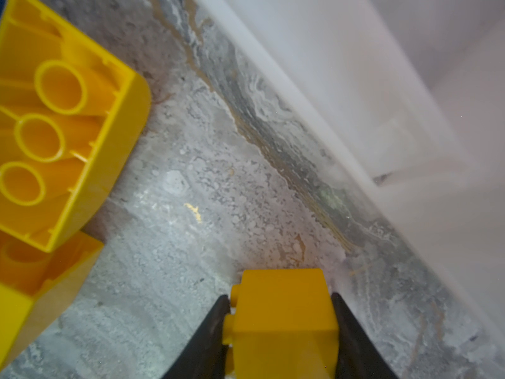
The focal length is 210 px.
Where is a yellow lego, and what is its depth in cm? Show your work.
Pixel: (281, 332)
Endpoints: (223, 323), (337, 323)
Apparent span = 337 - 223 = 114 px
Real span ~ 4.1 cm
Depth = focal length * real span / apparent span = 210 * 4.1 / 114 = 7.6 cm
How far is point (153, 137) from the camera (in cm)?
8.5
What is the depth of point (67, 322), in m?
0.106
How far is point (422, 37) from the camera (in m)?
0.080
